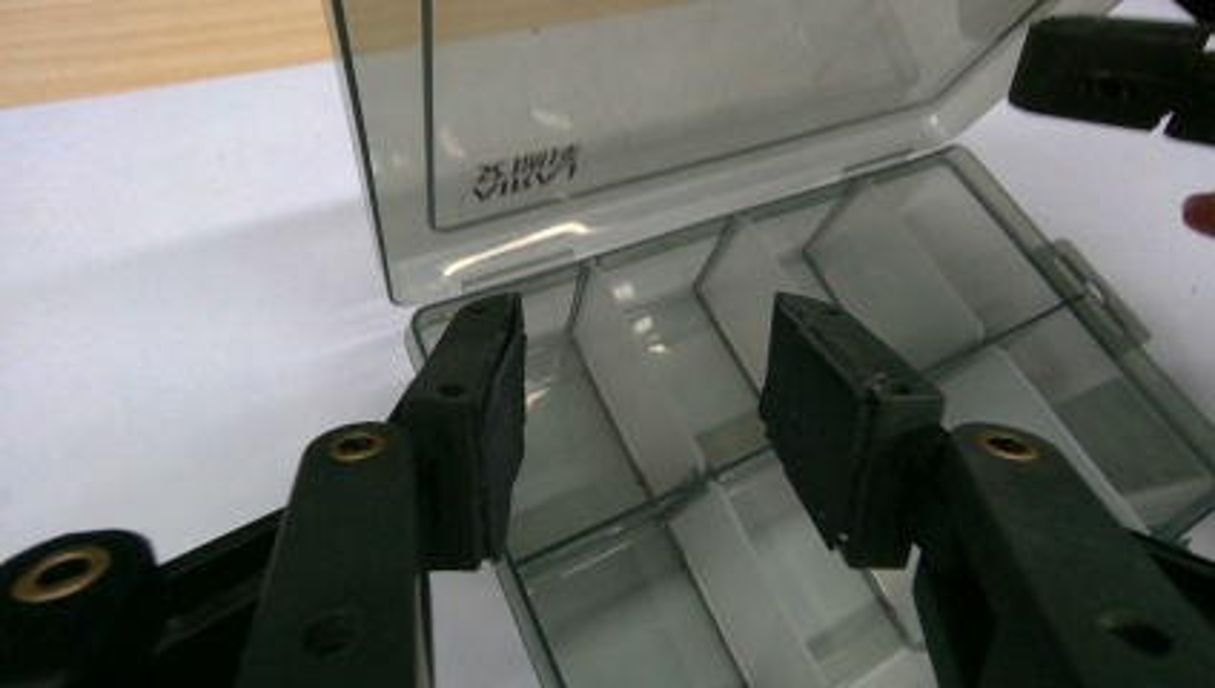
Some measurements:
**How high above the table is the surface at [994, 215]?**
around 3.7 centimeters

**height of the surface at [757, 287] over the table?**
around 3.2 centimeters

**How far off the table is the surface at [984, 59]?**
around 6.8 centimeters

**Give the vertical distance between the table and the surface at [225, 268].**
around 0.0 centimeters

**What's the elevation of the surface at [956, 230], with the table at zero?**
around 3.0 centimeters

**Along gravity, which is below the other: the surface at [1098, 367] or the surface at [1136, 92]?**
the surface at [1098, 367]

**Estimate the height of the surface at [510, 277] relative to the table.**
around 4.0 centimeters

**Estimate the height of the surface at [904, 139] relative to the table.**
around 4.1 centimeters

